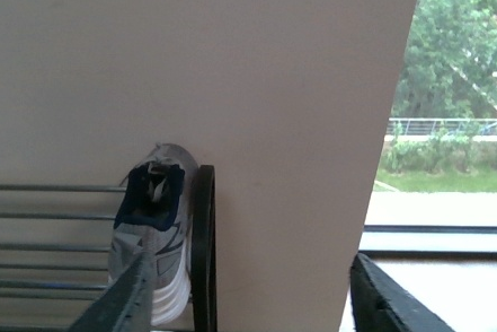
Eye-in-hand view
Q1. quick check: the sneaker at pixel x=157, y=229 left or right of the tool tip
1) left 2) right
A1. 1)

Q2. How far away along the pointing direction is the sneaker at pixel x=157, y=229 from the gripper fingertips?
1) 9 inches 2) 27 inches 3) 16 inches 4) 6 inches
A2. 1)

